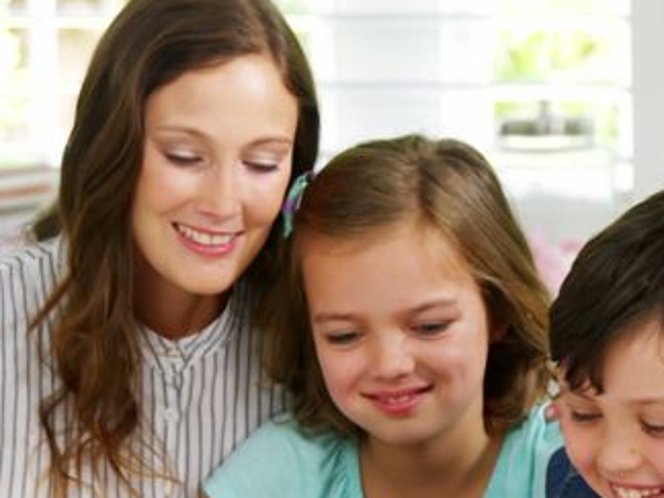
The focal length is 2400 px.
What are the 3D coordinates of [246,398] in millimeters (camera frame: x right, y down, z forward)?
(-69, 122, 1960)

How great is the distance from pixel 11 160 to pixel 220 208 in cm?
169

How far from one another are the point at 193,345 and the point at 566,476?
393 mm

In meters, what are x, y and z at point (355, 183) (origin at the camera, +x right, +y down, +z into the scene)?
(0.02, -0.05, 1.84)

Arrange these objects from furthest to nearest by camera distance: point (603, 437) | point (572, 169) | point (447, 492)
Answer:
point (572, 169) → point (447, 492) → point (603, 437)

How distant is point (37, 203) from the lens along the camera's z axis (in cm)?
337

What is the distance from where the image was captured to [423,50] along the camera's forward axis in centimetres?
322

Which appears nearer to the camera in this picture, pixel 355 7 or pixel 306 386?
pixel 306 386

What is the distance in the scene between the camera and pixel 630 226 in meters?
1.61

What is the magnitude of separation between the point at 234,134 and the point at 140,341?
0.20 meters

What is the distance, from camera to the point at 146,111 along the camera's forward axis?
187 cm

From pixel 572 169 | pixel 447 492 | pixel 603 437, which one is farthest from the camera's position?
pixel 572 169

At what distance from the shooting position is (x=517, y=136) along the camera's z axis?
316cm

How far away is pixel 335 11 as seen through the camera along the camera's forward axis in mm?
3261

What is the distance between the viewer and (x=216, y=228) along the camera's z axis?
186cm

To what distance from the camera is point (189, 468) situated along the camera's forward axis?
1.94m

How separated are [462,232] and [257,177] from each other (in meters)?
0.17

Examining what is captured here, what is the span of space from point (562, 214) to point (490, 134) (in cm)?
15

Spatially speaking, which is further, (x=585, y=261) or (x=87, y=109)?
(x=87, y=109)

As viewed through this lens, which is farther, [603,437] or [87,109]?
[87,109]

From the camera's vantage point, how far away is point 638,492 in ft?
5.08

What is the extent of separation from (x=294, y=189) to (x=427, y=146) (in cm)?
11

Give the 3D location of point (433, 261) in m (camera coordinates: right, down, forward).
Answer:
(0.08, 0.01, 1.81)
